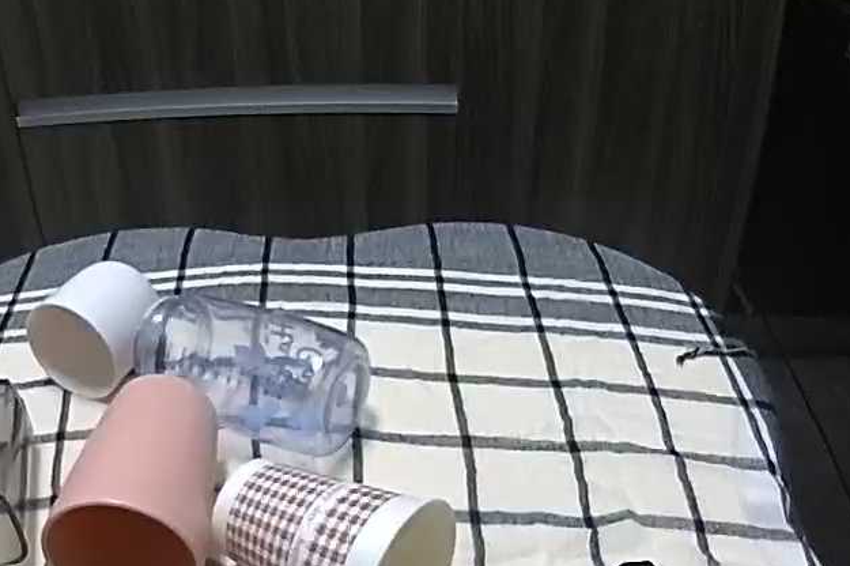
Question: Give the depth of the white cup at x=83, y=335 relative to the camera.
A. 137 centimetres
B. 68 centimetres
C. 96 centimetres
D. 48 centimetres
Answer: D. 48 centimetres

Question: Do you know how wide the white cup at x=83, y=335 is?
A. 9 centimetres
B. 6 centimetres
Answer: B. 6 centimetres

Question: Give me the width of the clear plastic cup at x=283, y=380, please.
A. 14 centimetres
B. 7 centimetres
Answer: B. 7 centimetres

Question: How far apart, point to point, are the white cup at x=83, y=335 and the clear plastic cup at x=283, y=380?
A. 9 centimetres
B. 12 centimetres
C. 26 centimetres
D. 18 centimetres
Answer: B. 12 centimetres

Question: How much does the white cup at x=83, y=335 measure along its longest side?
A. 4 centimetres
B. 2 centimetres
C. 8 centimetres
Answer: C. 8 centimetres

